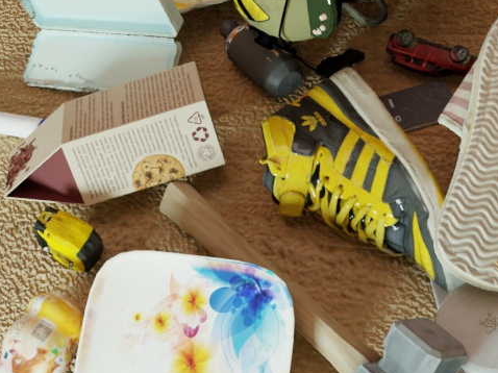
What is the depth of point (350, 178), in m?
0.773
